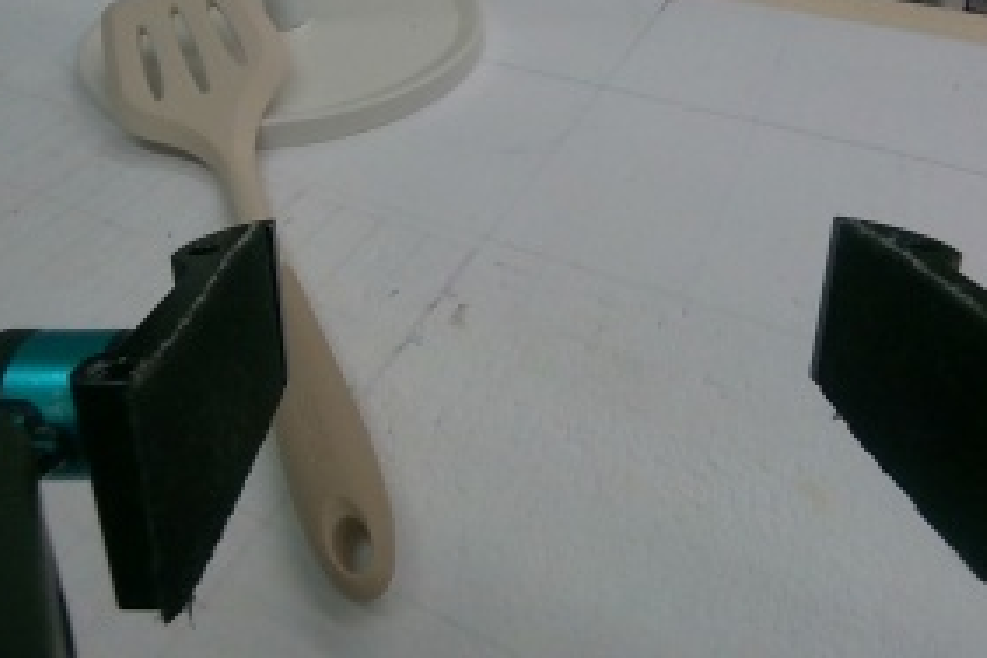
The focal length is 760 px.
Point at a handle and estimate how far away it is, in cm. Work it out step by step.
Position in the image: (334, 481)
Opposite edges: (281, 444), (362, 421)
Apparent size = sqrt((362 - 281)**2 + (444 - 421)**2) = 84 px
Physical size ~ 2.2 cm
Distance = focal length * physical size / apparent size = 760 * 2.2 / 84 = 19.9 cm
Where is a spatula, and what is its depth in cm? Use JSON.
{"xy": [190, 40], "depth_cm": 34.9}
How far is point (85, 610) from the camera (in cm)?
18.0
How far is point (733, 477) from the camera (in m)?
0.204
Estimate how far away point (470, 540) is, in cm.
19.2
